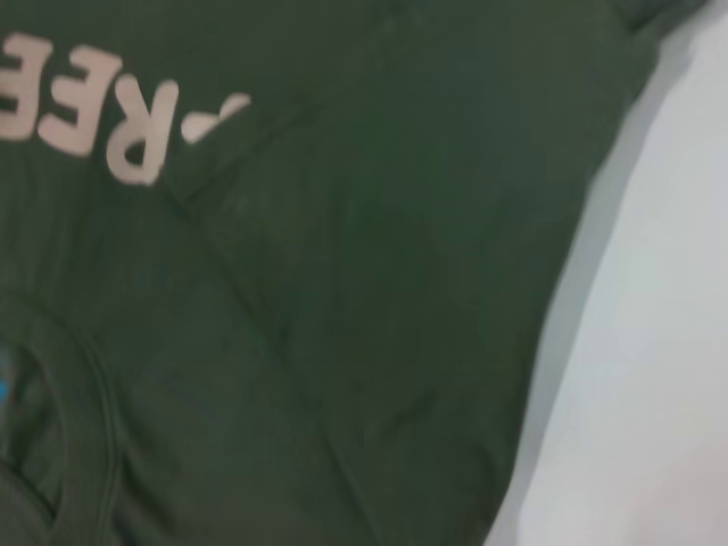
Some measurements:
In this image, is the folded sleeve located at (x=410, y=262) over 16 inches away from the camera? No.
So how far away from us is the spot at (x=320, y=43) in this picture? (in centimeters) About 32.9 centimeters from the camera.
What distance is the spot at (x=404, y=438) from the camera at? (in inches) Looks like 10.8 inches.
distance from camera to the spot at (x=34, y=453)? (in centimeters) It's roughly 31.6 centimeters from the lens.
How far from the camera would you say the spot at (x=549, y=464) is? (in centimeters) 26.2 centimeters or so.
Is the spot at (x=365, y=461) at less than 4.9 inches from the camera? No.
